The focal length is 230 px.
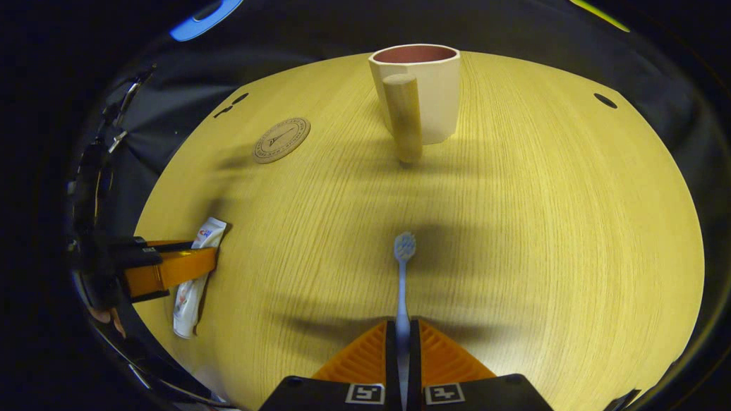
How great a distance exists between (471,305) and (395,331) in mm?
55

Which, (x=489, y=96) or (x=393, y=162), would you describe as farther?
(x=489, y=96)

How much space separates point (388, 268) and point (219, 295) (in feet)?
0.608

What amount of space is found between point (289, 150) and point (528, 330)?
31.5 cm

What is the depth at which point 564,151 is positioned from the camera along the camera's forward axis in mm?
165

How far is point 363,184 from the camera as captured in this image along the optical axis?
0.204m

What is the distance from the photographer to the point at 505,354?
9.7cm

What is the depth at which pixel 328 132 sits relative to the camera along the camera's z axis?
0.264 metres

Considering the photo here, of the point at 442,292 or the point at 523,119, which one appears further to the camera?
the point at 523,119

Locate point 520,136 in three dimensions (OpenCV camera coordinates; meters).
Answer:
(0.159, -0.089, 0.189)

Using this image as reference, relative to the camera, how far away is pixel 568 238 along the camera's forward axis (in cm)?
12.4

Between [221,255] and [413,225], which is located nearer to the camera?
[413,225]

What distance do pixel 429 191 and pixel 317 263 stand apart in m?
0.113

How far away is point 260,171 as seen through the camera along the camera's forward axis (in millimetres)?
263

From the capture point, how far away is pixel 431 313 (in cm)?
13.0

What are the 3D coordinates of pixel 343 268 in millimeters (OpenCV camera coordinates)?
(-18, 54, 166)

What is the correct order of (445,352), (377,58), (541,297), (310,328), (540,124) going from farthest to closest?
(540,124)
(377,58)
(310,328)
(541,297)
(445,352)

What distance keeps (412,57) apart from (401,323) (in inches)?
10.47

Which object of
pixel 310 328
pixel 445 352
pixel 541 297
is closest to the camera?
pixel 445 352

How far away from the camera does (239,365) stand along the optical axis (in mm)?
140

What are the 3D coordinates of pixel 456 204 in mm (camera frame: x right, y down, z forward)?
(72, -1, 168)

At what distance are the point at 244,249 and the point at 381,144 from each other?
18.5cm

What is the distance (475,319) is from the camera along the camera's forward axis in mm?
119
